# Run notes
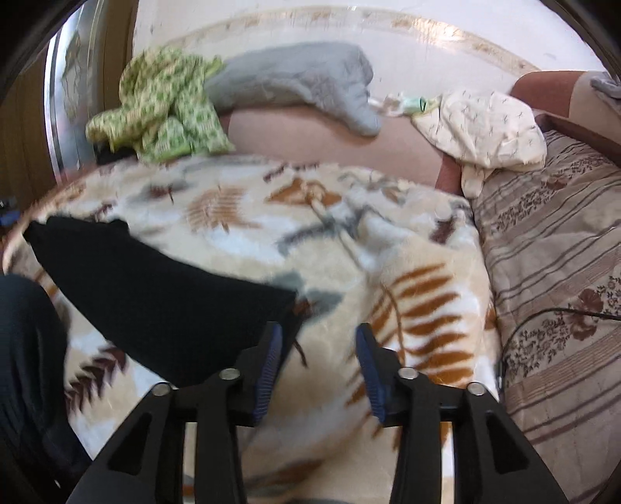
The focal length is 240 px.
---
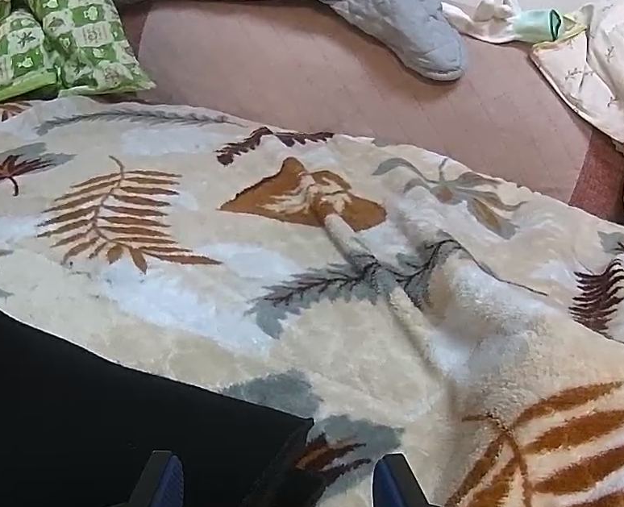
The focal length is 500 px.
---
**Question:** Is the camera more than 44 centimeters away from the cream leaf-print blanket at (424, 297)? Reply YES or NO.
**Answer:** NO

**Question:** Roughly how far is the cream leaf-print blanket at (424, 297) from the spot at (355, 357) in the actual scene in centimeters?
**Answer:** 7.0

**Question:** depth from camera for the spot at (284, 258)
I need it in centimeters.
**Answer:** 35.4

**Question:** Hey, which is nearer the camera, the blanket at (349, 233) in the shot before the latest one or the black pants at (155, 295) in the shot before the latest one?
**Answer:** black pants

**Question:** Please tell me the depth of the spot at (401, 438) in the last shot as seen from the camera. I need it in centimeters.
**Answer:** 22.8

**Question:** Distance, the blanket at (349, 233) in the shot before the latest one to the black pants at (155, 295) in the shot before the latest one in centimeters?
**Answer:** 26.1

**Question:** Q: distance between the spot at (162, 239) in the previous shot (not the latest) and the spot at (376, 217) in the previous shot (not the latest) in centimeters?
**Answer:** 31.2

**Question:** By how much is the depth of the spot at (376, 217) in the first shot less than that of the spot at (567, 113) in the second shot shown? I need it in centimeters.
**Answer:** 24.1

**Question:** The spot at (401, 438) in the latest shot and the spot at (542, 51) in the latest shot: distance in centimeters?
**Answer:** 53.7

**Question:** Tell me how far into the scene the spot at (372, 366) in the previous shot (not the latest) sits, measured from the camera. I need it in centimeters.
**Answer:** 8.2

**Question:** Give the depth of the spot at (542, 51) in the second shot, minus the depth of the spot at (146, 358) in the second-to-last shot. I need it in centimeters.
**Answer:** 38.5

